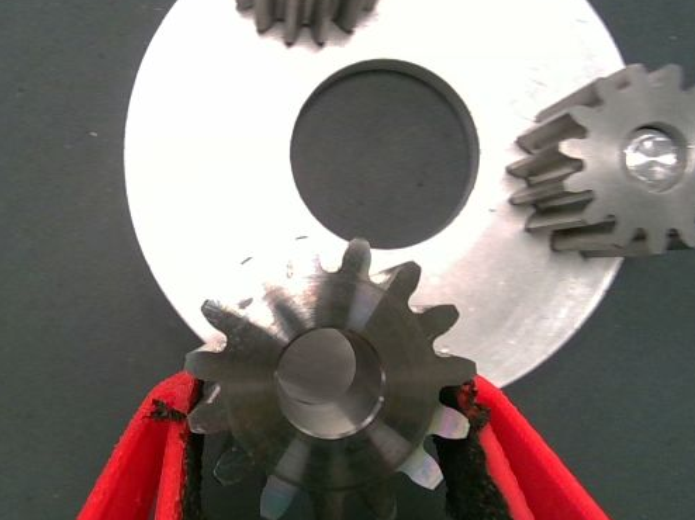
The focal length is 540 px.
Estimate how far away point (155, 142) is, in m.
0.15
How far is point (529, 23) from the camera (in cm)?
14.9
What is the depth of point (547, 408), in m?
0.15
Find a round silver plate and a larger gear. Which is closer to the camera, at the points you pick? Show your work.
Round silver plate: pixel (473, 10), depth ~ 14.8 cm
Larger gear: pixel (280, 373), depth ~ 8.1 cm
Depths: 8.1 < 14.8
Closer: larger gear
